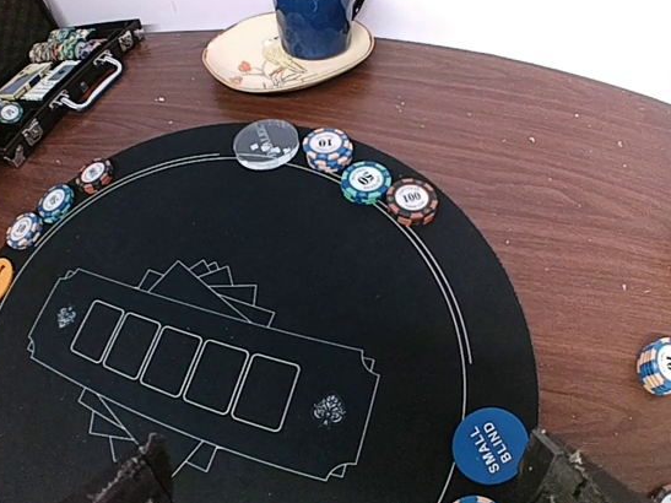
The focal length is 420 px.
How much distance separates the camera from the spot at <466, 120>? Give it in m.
0.389 meters
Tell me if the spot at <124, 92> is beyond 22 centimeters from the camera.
yes
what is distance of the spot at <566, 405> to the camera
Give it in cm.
23.3 centimeters
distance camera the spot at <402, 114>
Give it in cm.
39.6 centimeters
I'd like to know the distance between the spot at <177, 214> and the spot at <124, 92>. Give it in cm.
25.0 centimeters
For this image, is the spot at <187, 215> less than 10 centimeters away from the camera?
no
